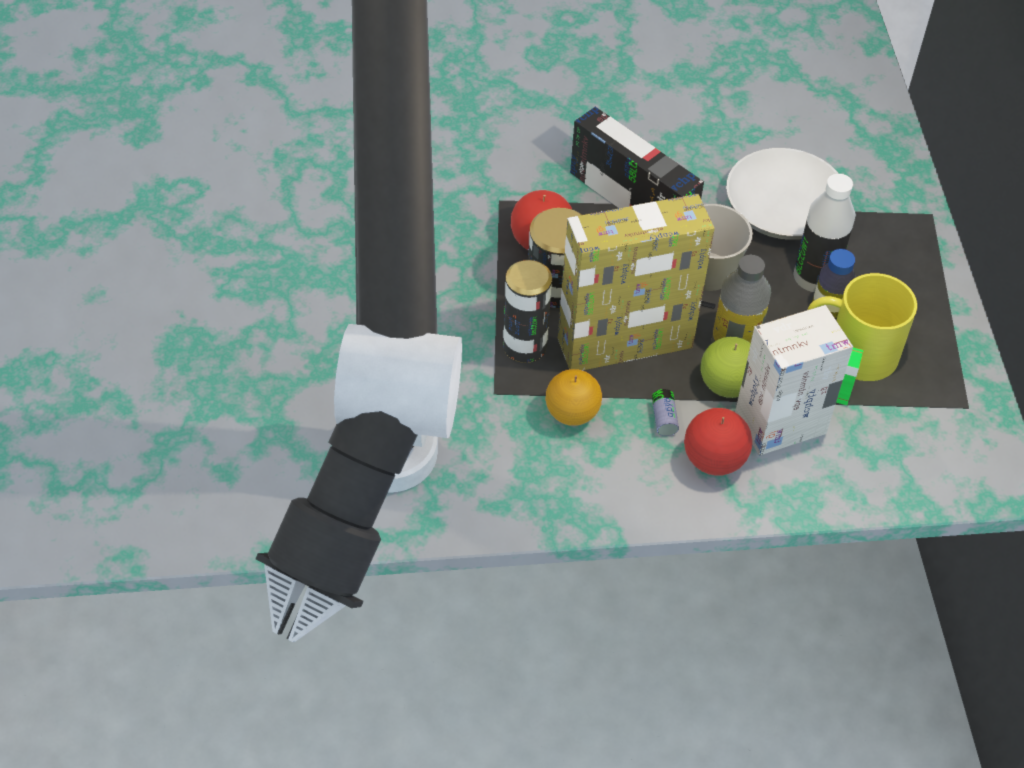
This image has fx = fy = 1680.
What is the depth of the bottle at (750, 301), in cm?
192.5
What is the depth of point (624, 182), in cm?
215.1
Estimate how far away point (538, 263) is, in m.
1.95
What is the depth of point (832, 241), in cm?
204.0
